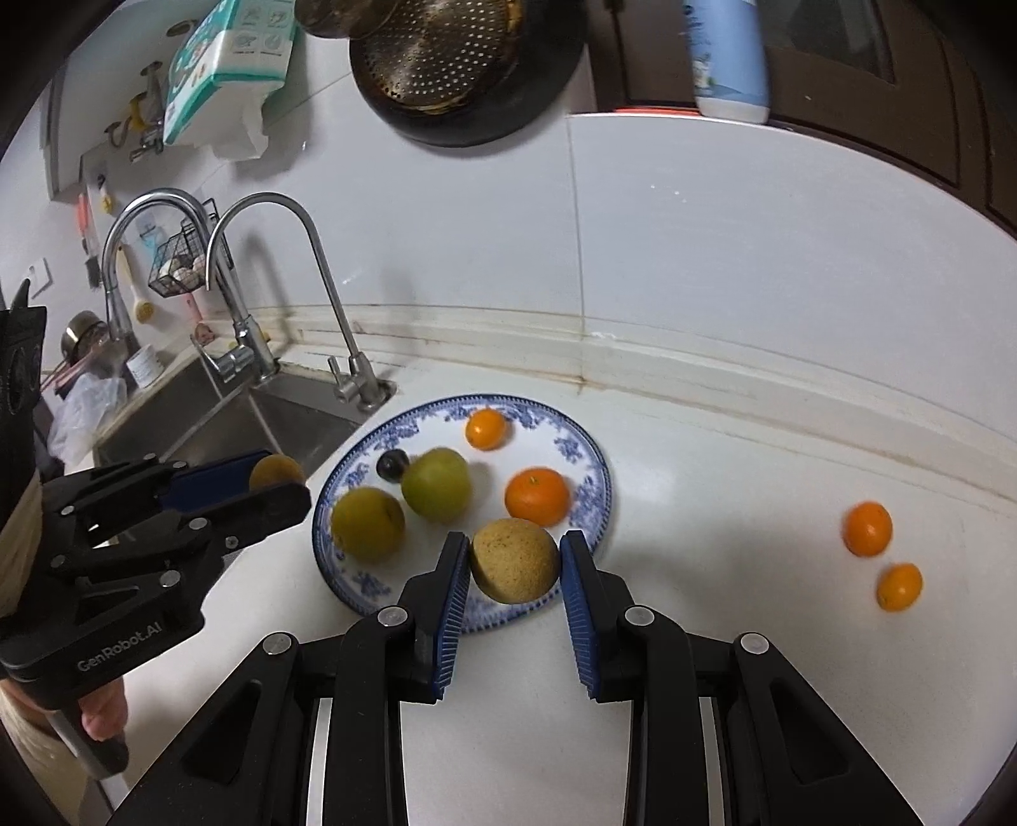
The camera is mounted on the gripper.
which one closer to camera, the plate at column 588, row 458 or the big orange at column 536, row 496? The big orange.
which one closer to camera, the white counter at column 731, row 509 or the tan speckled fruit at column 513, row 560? The tan speckled fruit.
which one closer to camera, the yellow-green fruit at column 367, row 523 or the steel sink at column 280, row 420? The yellow-green fruit.
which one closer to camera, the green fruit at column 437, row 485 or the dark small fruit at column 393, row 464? The green fruit.
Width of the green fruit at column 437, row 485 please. 4.7 cm.
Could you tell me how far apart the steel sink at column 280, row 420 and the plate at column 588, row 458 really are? 38.5 cm.
